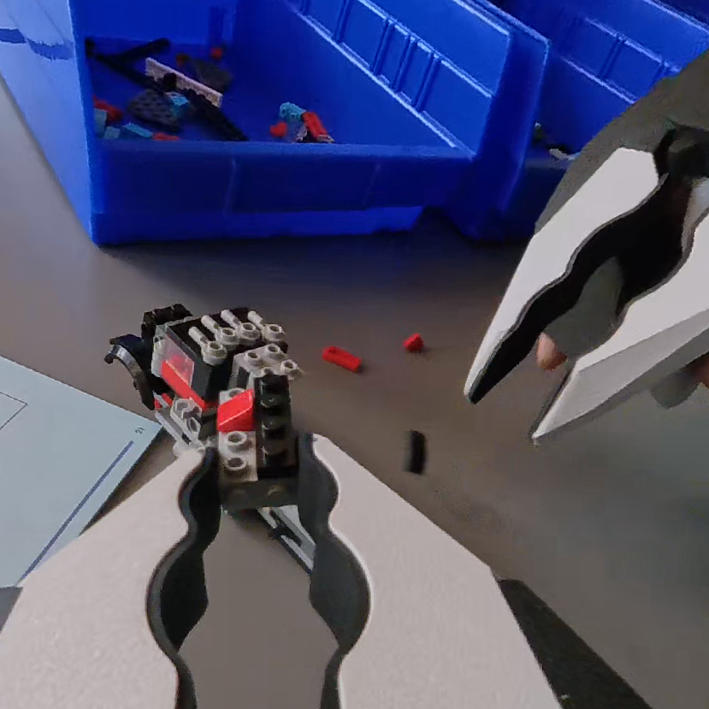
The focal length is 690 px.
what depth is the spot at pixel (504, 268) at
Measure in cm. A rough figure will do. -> ~44 centimetres
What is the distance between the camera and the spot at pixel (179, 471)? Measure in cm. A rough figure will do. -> ~12 centimetres
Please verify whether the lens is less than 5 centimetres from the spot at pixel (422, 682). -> no
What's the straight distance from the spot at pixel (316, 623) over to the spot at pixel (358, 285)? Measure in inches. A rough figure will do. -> ~8 inches
